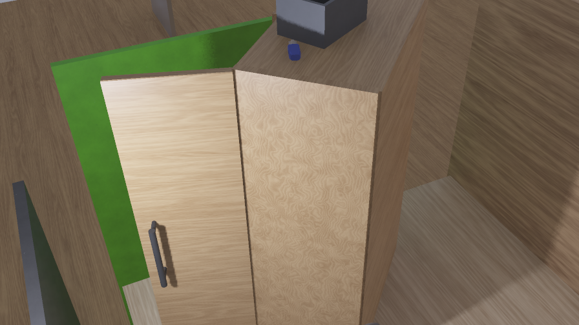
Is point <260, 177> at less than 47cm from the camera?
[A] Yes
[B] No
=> B
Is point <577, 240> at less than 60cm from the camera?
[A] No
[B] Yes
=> A
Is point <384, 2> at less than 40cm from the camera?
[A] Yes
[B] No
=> B
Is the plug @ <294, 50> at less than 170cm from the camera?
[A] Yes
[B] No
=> A
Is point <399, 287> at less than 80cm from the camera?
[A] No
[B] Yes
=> A
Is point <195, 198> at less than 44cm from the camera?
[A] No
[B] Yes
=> A
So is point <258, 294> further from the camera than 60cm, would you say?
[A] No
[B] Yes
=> B
